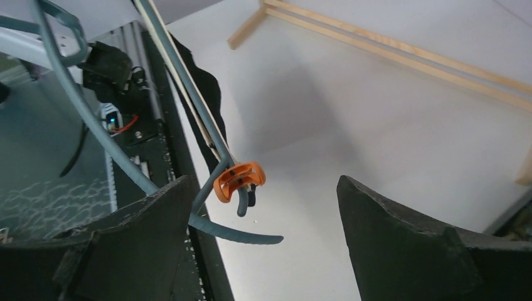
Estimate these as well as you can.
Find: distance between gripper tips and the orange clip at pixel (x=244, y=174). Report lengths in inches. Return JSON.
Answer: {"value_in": 1.6}
